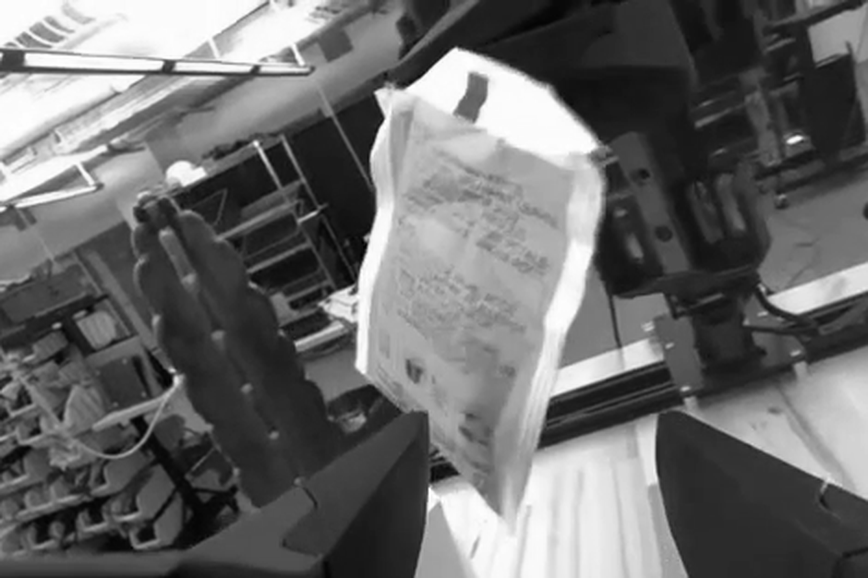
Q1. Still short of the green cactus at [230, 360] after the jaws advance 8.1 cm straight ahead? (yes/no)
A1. yes

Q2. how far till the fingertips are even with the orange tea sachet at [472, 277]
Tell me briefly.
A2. Approximately 1.3 cm.

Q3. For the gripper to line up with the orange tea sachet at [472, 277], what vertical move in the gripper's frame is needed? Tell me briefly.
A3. 2.8 cm up relative to the gripper axis.

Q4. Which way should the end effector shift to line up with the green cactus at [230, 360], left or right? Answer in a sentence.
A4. The answer is left.

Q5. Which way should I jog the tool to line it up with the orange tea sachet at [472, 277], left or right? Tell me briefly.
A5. Left for the orange tea sachet at [472, 277].

